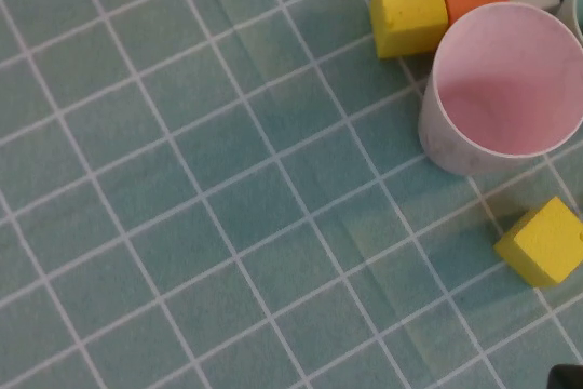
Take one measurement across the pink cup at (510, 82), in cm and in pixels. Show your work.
Physical span: about 8.2 cm
Edge pixels: (486, 171), (532, 7)
Span in the image = sqrt((532 - 486)^2 + (171 - 7)^2) = 170 px
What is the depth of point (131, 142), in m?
0.38
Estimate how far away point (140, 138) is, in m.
0.38
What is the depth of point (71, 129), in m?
0.38
